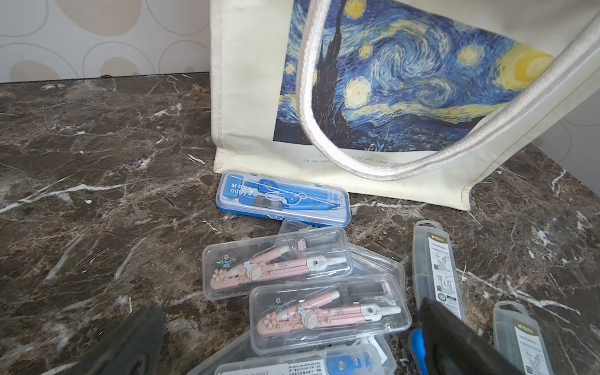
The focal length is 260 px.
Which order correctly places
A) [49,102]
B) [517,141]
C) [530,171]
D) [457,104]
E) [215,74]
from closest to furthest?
[215,74] → [457,104] → [517,141] → [49,102] → [530,171]

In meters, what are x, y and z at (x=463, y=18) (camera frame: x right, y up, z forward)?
(0.127, 0.124, 0.198)

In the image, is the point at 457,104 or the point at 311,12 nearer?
the point at 311,12

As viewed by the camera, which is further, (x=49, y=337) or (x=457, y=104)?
(x=457, y=104)

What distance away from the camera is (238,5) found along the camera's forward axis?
0.597 ft

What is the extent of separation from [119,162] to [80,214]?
0.069 m

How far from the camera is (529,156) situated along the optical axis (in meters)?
0.502

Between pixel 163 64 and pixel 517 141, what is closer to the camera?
pixel 517 141

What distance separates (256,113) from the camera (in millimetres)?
252

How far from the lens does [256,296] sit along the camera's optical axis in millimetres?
217

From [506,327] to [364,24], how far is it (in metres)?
0.304

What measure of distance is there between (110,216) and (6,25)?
1.009 feet

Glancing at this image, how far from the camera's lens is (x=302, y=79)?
0.161 meters

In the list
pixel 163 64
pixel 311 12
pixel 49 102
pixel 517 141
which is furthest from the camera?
pixel 163 64

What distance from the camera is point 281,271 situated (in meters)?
0.238

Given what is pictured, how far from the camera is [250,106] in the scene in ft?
0.807

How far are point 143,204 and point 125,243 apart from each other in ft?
0.143

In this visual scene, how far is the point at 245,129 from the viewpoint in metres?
0.266

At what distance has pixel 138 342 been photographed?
0.267 feet

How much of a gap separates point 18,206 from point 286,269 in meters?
0.270

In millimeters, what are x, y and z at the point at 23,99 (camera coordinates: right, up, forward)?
(-366, 110, 319)

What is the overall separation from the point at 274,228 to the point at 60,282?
0.195 metres

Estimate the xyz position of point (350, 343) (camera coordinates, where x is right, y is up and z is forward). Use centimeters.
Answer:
(4.1, -12.1, 22.3)
